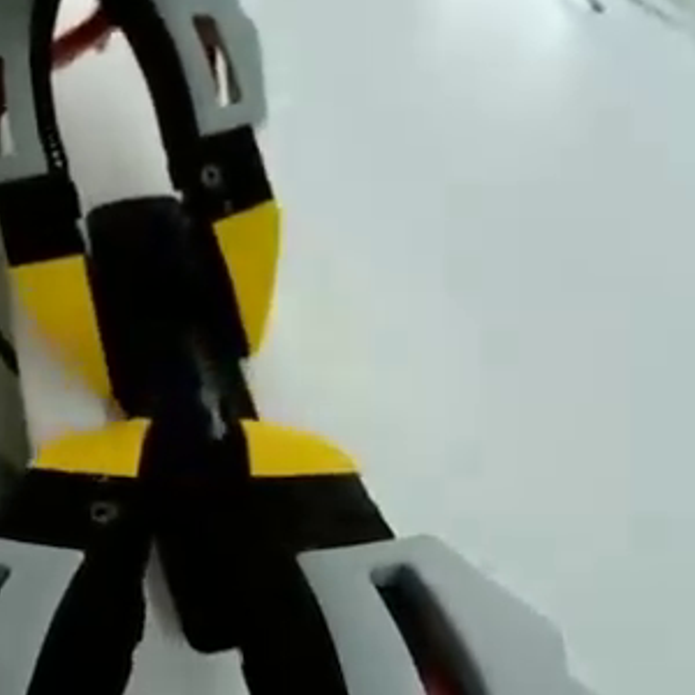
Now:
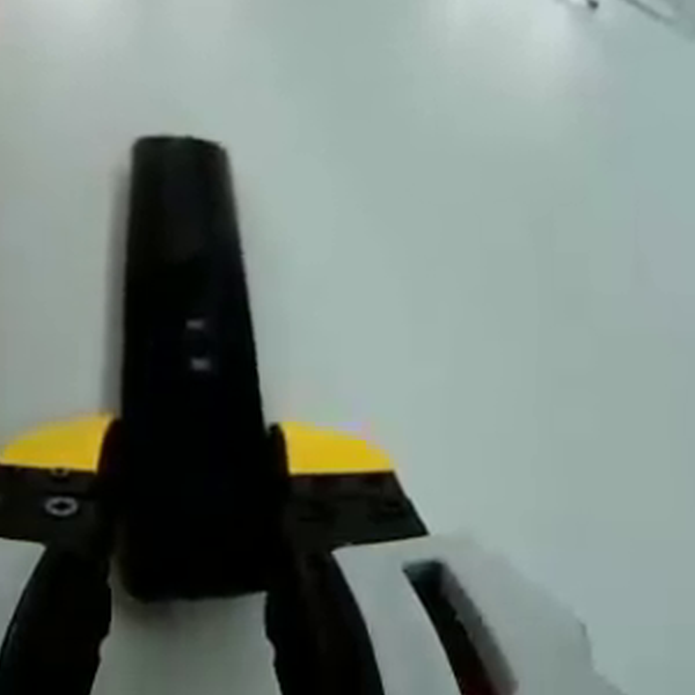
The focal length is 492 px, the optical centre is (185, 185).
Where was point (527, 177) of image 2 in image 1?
[529, 180]
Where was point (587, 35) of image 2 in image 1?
[591, 37]
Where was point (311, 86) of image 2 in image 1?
[321, 91]
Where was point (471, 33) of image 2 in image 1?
[475, 35]
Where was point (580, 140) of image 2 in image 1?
[581, 142]
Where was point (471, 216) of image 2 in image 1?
[475, 219]
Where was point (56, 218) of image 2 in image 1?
hidden
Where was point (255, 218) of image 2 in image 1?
hidden
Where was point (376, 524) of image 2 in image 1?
on the gripper
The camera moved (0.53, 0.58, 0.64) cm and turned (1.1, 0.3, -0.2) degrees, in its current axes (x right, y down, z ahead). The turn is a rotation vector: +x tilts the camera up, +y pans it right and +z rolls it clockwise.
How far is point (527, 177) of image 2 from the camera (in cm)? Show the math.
In image 1: (529, 180)
Lens distortion: too large to triangulate
Estimated depth ≈ 19.7 cm
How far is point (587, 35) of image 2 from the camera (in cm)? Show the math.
In image 1: (591, 37)
Lens distortion: too large to triangulate
Estimated depth ≈ 33.2 cm
